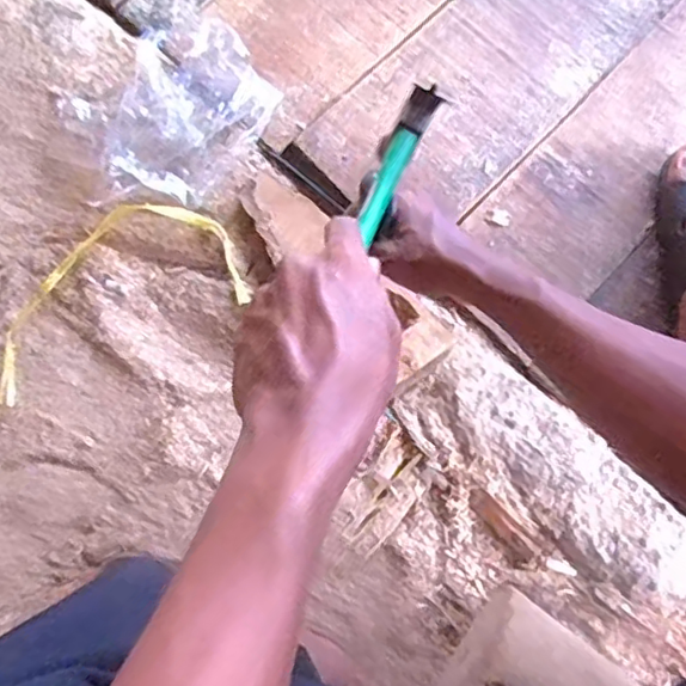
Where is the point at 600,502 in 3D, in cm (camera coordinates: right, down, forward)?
(24.6, 15.3, 68.0)

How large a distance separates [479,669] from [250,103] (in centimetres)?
58.1

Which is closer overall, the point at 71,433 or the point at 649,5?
the point at 71,433

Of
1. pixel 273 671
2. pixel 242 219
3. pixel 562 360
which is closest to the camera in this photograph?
pixel 273 671

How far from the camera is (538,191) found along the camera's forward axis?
29.56 inches

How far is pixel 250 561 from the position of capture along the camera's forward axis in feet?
0.838

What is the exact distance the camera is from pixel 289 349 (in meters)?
0.324

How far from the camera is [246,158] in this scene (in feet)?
2.494

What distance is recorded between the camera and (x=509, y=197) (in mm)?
749

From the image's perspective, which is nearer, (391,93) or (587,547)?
(587,547)

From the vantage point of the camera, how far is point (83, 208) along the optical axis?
2.487 feet

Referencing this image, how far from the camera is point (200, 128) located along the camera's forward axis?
0.757 m

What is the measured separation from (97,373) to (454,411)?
0.365m

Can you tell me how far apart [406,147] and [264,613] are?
290 millimetres

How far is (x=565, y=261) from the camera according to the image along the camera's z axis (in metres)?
0.738

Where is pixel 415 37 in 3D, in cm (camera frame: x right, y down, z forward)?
(8.0, -33.7, 78.8)

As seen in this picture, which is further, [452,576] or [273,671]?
[452,576]

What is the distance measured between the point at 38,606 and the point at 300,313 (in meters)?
0.517

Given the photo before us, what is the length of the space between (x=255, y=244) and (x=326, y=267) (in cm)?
41.2

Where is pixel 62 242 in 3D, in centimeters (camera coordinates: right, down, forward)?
(-29.5, -10.6, 75.3)

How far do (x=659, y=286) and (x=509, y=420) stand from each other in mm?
199

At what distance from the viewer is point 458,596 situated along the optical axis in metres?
0.684

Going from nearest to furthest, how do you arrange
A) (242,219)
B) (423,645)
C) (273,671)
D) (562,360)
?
(273,671) → (562,360) → (423,645) → (242,219)
